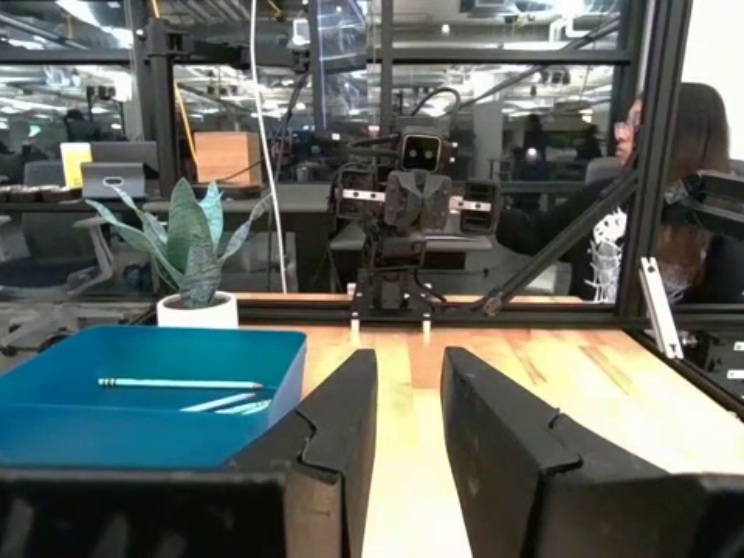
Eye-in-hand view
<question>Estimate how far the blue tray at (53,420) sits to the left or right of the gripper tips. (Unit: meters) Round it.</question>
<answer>0.26 m left</answer>
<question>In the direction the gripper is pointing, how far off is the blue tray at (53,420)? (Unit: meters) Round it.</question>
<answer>0.24 m</answer>
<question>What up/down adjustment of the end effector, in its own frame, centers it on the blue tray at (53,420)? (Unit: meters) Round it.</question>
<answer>0.18 m down</answer>
